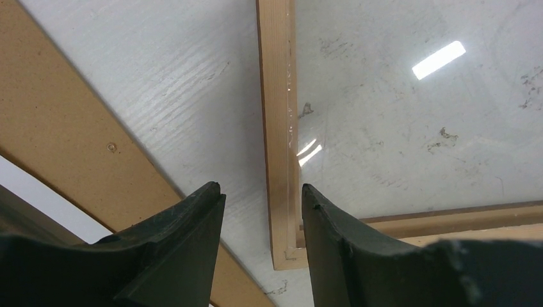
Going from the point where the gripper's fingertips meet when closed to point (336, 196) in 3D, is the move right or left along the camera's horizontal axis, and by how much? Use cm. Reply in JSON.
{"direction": "right", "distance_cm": 5.0}

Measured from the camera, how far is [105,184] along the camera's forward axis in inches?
6.42

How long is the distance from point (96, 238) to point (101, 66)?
0.10 m

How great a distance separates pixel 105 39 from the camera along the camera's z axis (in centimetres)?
14.3

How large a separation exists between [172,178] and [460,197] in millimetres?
198

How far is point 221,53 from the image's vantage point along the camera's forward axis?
0.494 feet

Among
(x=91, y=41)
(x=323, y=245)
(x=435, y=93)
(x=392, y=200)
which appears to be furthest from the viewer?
(x=392, y=200)

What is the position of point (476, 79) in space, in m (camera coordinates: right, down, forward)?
(0.129, -0.048, 0.170)

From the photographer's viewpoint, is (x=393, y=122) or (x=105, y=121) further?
(x=393, y=122)

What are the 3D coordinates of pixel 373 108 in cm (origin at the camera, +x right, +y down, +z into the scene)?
(6.4, -3.0, 16.9)

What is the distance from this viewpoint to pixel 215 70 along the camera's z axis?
0.501 feet

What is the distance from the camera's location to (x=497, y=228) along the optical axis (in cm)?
19.8

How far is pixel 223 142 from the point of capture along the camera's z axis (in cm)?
16.6

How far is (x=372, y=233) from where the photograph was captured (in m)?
0.08

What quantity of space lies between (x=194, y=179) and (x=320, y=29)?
11.4 centimetres

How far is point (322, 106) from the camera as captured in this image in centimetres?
16.6

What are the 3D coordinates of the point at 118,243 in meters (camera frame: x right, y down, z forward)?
(-0.037, 0.021, 0.067)

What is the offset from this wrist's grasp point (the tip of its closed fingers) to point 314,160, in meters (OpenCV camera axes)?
(0.033, -0.014, 0.027)

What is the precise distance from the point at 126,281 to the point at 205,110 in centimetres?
11.7

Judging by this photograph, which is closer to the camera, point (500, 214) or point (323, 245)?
point (323, 245)

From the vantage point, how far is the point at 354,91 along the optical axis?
0.541 feet

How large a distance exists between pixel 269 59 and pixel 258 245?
12.2cm

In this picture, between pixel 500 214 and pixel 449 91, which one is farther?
pixel 500 214

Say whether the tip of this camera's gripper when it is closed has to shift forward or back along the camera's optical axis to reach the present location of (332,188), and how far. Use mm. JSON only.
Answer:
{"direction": "forward", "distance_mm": 34}

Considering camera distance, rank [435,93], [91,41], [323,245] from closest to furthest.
[323,245] < [91,41] < [435,93]

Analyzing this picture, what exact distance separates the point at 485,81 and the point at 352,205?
0.373ft

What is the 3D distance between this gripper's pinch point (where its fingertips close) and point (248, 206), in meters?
0.04
